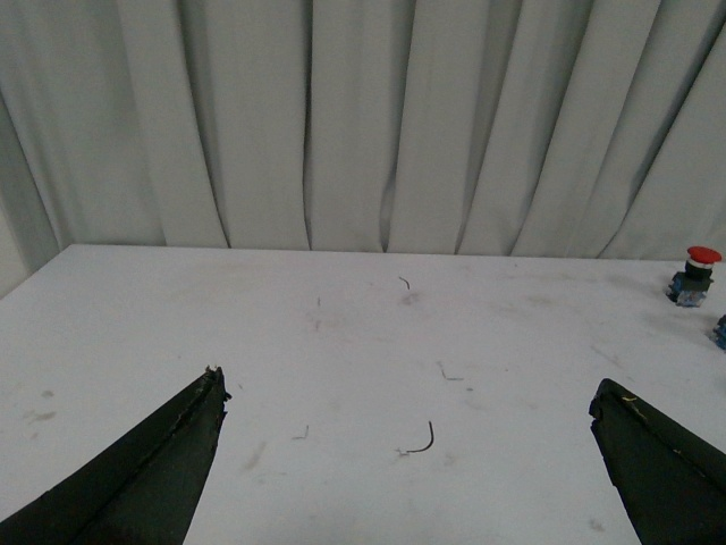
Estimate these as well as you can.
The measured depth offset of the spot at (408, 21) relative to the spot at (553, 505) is 146mm.
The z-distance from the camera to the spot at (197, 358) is 482mm.
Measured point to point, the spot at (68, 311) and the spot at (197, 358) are 196mm apart.
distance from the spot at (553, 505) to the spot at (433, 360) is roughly 181mm
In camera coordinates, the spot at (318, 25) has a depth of 492mm.
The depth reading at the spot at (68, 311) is 543mm.
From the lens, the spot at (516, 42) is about 506mm away.
